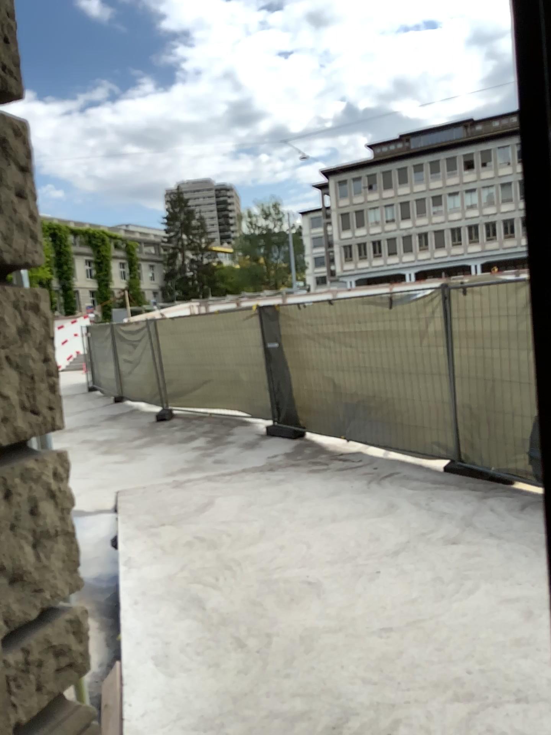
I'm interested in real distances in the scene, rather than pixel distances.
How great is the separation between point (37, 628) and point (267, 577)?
6.92 feet

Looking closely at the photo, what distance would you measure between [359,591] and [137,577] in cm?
150

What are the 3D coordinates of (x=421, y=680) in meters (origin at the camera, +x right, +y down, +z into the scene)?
(0.58, 1.27, 2.44)

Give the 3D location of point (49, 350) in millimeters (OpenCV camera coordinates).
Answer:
(-683, -45, 1816)

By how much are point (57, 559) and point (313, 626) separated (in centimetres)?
161

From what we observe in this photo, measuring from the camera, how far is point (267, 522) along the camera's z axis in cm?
481

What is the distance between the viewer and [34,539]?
1764 mm

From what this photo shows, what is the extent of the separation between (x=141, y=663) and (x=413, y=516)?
253 centimetres

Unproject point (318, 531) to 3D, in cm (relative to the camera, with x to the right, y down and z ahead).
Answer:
(31, 123, 450)

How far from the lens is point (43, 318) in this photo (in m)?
1.82

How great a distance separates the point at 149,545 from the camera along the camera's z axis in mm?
4629

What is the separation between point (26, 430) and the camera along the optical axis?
1762mm

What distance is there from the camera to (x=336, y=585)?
3484 millimetres

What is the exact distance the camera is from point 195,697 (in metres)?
2.45

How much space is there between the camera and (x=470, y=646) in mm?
2674

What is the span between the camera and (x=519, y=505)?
4793 millimetres

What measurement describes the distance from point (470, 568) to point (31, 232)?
303cm
